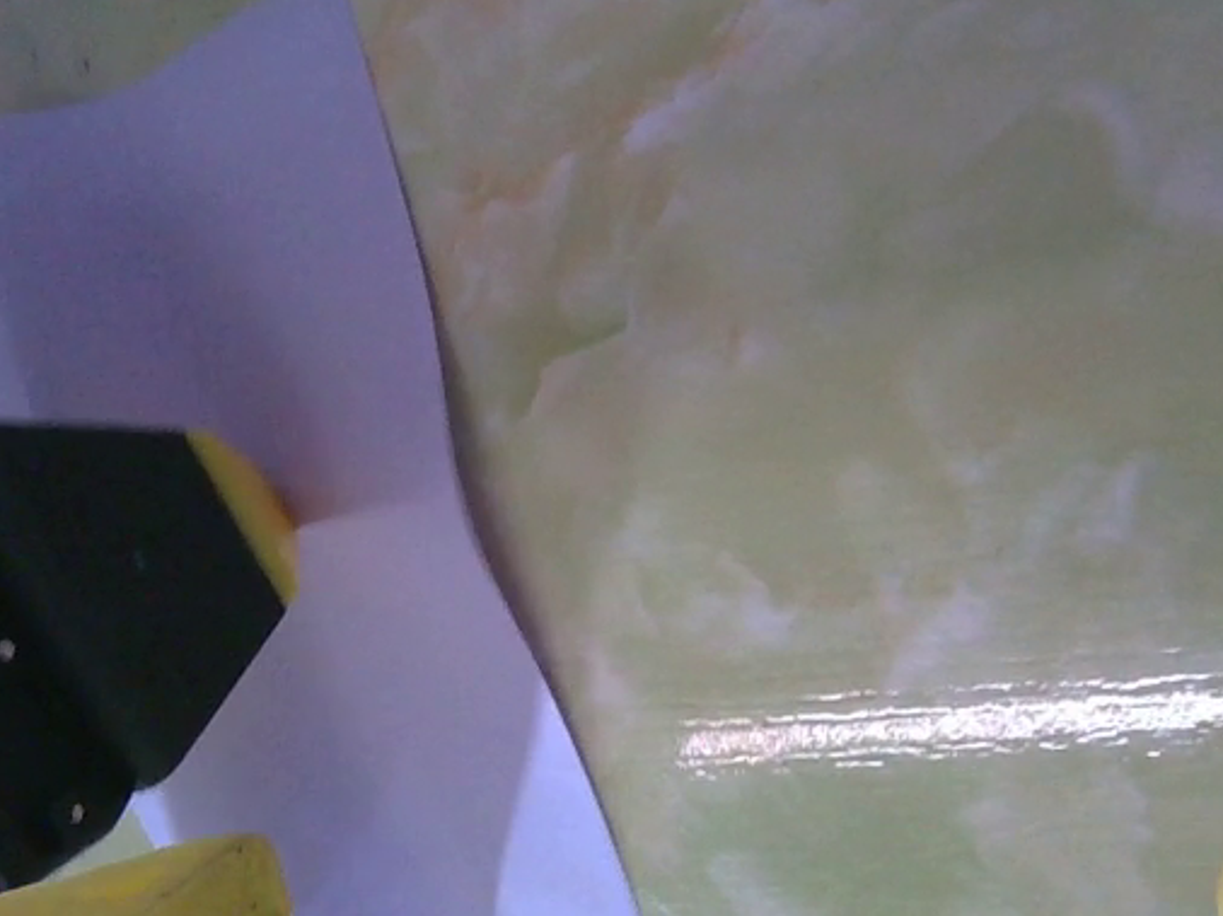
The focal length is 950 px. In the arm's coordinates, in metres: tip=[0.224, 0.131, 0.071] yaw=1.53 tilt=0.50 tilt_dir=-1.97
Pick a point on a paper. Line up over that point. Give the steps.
Paper: at (184, 252)
Spot straight below the gripper: (925, 637)
Gap right in the picture ≈ -0.156 m
Gap up in the picture ≈ 0.062 m
Picture right, in the arm's axes = (cos(yaw), sin(yaw)) = (cos(1.53), sin(1.53)) = (0.041, 0.999)
Picture up, in the arm's axes = (-sin(yaw), cos(yaw)) = (-0.999, 0.041)
Move = gap right × picture right + gap up × picture up = -0.156 × (0.041, 0.999) + 0.062 × (-0.999, 0.041) = (-0.068, -0.153) m
New position = tip + move = (0.224, 0.131) + (-0.068, -0.153) = (0.156, -0.022) m
Length of the move = √((-0.068)² + (-0.153)²) = 0.167 m
Lined up to begin with (within 0.02 m)? 0.167 ≥ 0.02, so no
